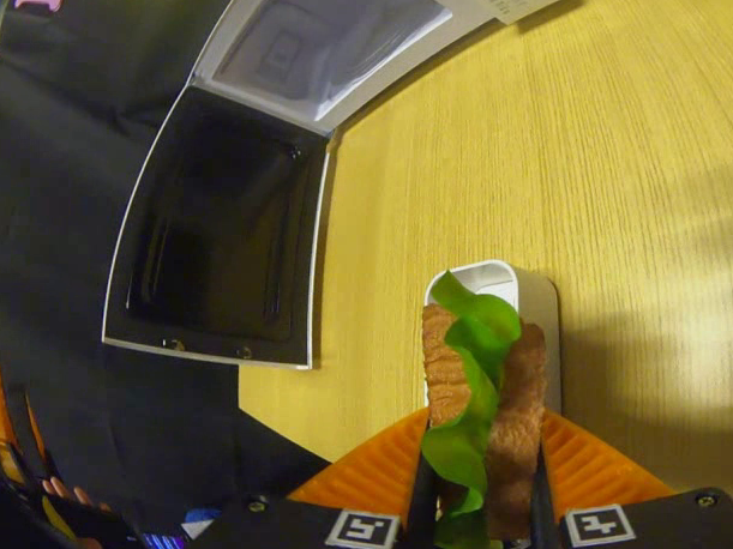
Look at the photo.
1. Next: the point at (704, 52) or the point at (509, 433), which is closer to the camera?
Depth-wise, of the point at (704, 52) and the point at (509, 433), the nearer is the point at (509, 433).
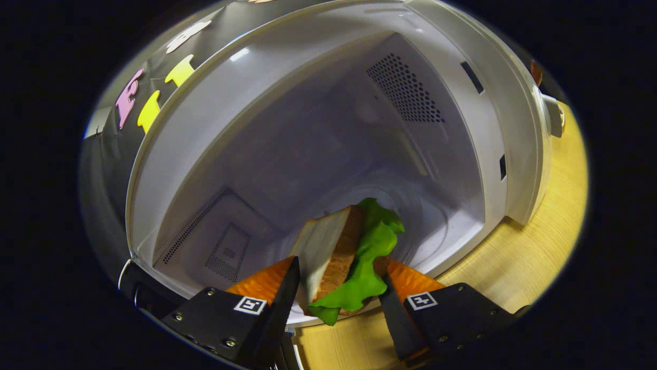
2. Next: the point at (271, 308) or the sandwich seen at (345, 258), which is closer to the camera?
Depth-wise, of the point at (271, 308) and the sandwich seen at (345, 258), the nearer is the point at (271, 308).
